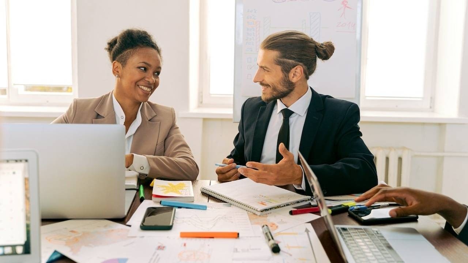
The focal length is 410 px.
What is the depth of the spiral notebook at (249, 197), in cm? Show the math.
Edges: (200, 189), (311, 198)
True span across the line of sight ≈ 36.2 cm
Span in pixels = √((311 - 200)² + (198 - 189)²) = 111 px
Distance from the camera = focal length × true span / span in pixels = 410 × 36.2 / 111 = 133.7 cm
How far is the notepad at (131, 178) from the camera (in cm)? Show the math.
Edges: (131, 170), (131, 189)
True span across the line of sight ≈ 7.1 cm
Span in pixels = 189 - 170 = 19 px
Distance from the camera = focal length × true span / span in pixels = 410 × 7.1 / 19 = 153.2 cm
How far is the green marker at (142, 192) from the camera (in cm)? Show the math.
Edges: (140, 184), (141, 202)
True span across the line of sight ≈ 5.8 cm
Span in pixels = √((141 - 140)² + (202 - 184)²) = 18 px
Distance from the camera = focal length × true span / span in pixels = 410 × 5.8 / 18 = 132.1 cm
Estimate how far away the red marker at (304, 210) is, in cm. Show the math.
Edges: (289, 212), (319, 209)
True span across the line of sight ≈ 9.0 cm
Span in pixels = √((319 - 289)² + (212 - 209)²) = 30 px
Distance from the camera = focal length × true span / span in pixels = 410 × 9.0 / 30 = 123.0 cm
